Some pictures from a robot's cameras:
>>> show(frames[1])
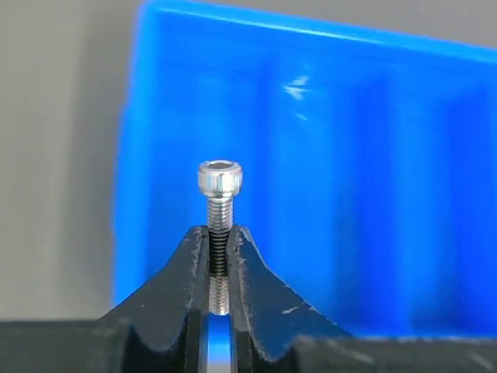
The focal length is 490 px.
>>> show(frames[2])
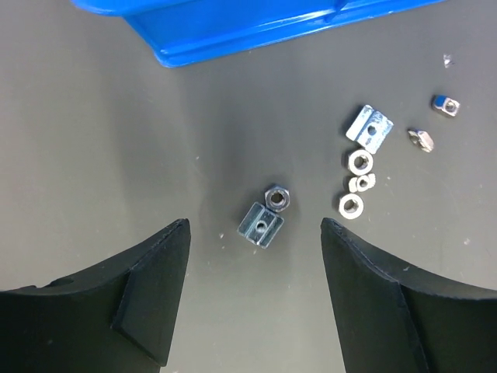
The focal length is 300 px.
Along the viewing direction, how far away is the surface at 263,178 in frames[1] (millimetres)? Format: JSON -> {"value_mm": 360}
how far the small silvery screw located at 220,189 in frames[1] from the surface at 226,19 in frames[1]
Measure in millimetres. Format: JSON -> {"value_mm": 189}
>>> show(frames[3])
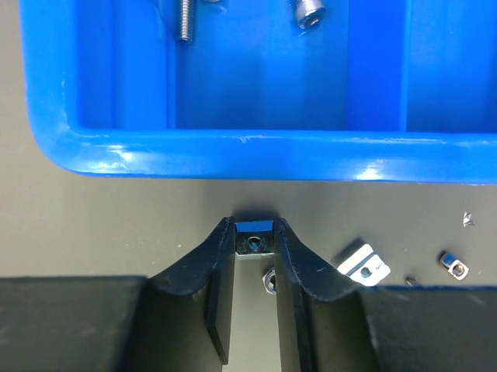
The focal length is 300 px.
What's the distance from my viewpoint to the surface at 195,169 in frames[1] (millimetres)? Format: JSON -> {"value_mm": 347}
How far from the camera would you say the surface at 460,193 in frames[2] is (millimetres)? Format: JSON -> {"value_mm": 177}
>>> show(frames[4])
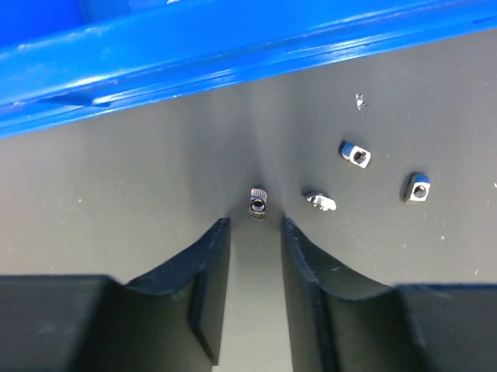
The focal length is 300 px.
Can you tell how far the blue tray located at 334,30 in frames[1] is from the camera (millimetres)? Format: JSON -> {"value_mm": 304}
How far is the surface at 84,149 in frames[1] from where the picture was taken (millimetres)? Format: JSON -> {"value_mm": 332}
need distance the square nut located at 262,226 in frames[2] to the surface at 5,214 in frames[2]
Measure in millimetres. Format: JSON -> {"value_mm": 137}
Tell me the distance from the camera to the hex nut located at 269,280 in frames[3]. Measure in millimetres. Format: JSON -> {"value_mm": 153}
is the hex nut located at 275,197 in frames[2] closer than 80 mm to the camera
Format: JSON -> {"value": false}
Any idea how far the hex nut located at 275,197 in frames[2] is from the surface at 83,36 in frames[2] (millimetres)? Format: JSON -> {"value_mm": 126}
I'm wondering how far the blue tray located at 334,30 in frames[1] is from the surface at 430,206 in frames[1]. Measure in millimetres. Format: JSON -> {"value_mm": 168}
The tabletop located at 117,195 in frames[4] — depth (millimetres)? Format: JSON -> {"value_mm": 152}
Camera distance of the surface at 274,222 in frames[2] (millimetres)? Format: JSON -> {"value_mm": 166}
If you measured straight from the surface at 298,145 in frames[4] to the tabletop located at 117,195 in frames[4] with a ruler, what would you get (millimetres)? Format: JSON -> {"value_mm": 94}
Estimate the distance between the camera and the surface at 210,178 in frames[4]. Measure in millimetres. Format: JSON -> {"value_mm": 149}
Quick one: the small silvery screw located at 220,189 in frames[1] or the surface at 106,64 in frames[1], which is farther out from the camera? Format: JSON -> {"value": "surface at 106,64 in frames[1]"}
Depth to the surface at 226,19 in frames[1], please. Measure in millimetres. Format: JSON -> {"value_mm": 286}
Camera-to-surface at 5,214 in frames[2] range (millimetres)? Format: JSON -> {"value_mm": 159}
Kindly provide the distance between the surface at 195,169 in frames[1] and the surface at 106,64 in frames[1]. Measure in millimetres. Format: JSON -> {"value_mm": 101}
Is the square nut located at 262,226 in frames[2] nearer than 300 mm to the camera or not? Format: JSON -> {"value": true}
